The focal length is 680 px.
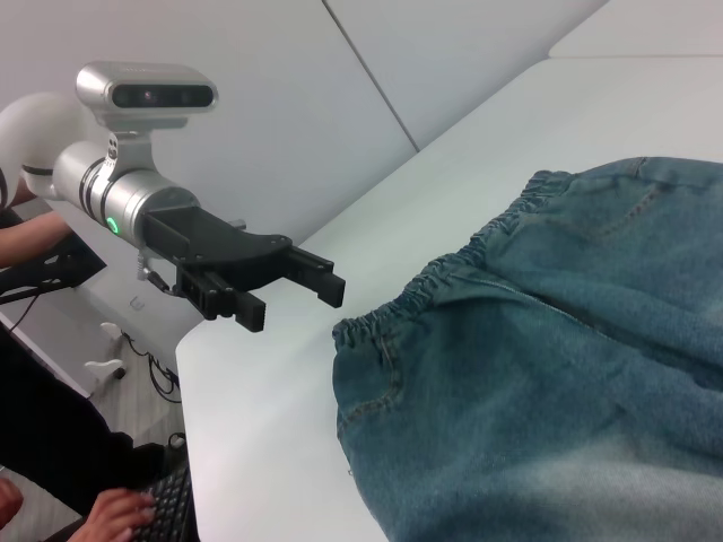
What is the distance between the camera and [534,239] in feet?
1.687

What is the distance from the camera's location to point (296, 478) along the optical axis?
1.602ft

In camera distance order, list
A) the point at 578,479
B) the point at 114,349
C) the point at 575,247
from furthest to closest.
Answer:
the point at 114,349, the point at 575,247, the point at 578,479

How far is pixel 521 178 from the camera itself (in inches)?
25.56

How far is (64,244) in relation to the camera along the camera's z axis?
1.661 meters

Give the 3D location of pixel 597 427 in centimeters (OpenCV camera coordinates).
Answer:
(12.1, 8.2, 36.5)

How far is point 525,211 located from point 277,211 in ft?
1.282

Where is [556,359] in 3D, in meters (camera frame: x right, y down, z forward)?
(0.114, 0.053, 0.418)

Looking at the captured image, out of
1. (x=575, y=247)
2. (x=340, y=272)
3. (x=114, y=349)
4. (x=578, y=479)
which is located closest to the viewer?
(x=578, y=479)

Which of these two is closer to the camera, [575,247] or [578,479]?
[578,479]

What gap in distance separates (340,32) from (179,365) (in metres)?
0.428

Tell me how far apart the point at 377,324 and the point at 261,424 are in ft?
0.427

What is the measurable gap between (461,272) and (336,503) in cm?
20.3

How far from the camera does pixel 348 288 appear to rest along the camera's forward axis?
2.246ft

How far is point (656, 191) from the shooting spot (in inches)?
19.26

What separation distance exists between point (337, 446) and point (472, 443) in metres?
0.123

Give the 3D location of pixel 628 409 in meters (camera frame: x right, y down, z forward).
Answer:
(0.136, 0.071, 0.360)

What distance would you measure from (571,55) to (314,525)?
64.4cm

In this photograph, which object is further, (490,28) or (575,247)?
(490,28)

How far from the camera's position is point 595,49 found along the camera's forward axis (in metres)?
0.801

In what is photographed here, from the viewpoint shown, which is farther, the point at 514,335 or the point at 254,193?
the point at 254,193

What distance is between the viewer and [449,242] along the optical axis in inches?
24.99

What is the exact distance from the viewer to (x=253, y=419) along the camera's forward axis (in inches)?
23.23
